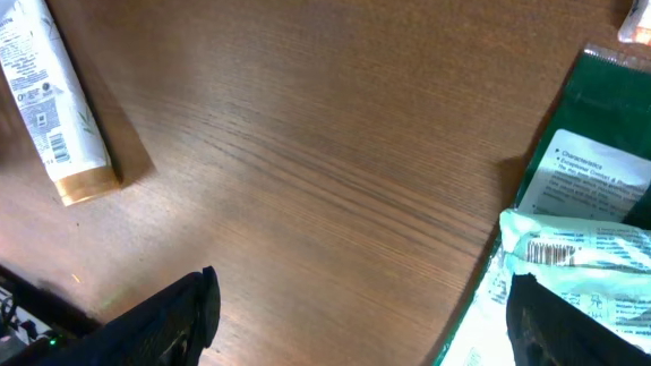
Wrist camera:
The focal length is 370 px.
> If you ran a tape measure from the lens to each object, which of the barcode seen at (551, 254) or the tube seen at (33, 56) would give the smaller reading?
the barcode
> If depth is the z coordinate along the optical axis, pointing away from the lens, is the depth of the tube lower than that of the barcode?
no
> Suppose this picture is shown in a mirrored, selfie-style preview. Does the tube appear on the left or right side of the barcode?
right
> If the barcode and the tube were accidentally swapped, on which side of the barcode would the tube then be, left or right?
right
